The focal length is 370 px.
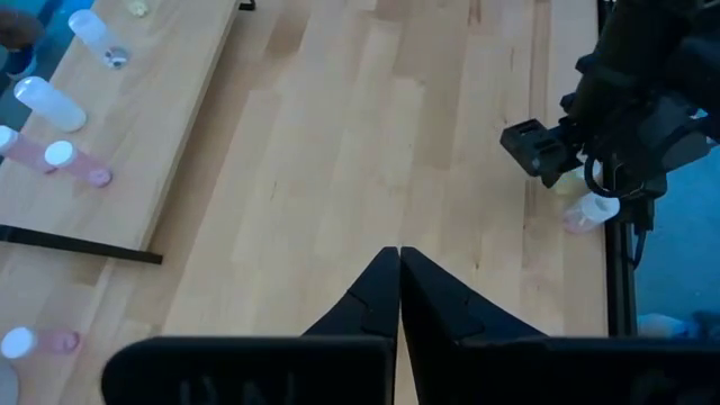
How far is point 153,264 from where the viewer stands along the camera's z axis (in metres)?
0.421

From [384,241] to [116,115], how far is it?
360mm

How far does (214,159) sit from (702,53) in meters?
0.472

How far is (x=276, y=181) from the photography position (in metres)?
0.455

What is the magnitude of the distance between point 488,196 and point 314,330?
418mm

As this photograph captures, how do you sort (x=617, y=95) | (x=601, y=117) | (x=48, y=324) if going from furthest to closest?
(x=48, y=324) → (x=601, y=117) → (x=617, y=95)

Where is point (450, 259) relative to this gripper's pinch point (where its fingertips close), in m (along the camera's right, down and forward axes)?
(0.090, 0.042, 0.309)

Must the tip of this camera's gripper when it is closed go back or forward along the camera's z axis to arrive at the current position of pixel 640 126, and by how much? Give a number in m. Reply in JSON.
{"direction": "forward", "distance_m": 0.177}

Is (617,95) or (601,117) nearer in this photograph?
(617,95)

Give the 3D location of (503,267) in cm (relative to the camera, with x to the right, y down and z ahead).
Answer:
(16.0, 7.0, 41.4)

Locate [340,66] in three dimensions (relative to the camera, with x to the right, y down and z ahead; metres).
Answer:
(-0.033, -0.197, 0.516)

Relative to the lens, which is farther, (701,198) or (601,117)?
(701,198)

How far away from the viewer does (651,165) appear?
0.299 meters

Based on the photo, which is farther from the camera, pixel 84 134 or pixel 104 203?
pixel 84 134

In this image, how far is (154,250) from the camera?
1.399 ft

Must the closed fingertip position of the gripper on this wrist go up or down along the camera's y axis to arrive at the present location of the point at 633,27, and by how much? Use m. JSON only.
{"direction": "up", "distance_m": 0.143}

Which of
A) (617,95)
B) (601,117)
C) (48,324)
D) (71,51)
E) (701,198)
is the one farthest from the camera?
(701,198)

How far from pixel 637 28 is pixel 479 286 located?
0.891ft

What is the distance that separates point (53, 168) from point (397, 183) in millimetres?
398

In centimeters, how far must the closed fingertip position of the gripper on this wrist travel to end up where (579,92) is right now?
30.0

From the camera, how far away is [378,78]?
1.666ft

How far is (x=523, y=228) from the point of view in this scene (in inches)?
16.93

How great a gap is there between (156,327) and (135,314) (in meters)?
0.031

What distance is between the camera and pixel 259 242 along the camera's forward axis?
1.405 ft

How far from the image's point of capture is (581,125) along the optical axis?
1.070ft

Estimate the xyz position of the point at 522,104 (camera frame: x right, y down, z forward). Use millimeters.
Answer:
(216, -138, 491)

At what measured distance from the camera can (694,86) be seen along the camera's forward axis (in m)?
0.237
